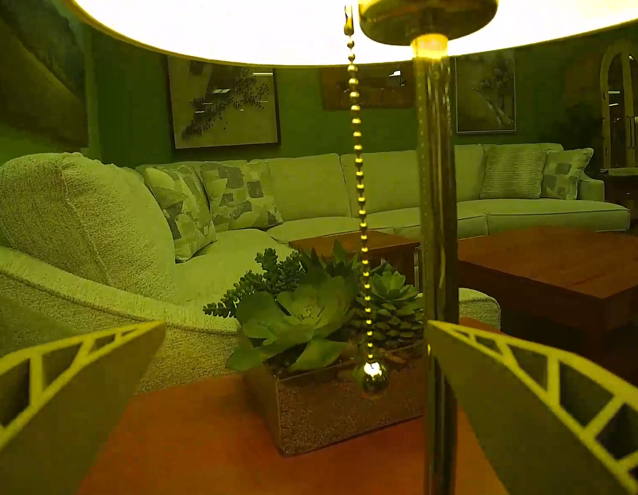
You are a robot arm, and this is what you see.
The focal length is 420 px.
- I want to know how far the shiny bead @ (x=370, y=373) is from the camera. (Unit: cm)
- 15.2 centimeters.
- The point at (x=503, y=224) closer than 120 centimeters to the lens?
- No.
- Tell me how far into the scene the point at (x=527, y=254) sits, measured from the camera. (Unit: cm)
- 167.2 centimeters.
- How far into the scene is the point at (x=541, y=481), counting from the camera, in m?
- 0.073 meters.
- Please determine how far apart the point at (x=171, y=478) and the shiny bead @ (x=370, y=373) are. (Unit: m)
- 0.321 meters.
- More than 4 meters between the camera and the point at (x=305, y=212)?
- No.
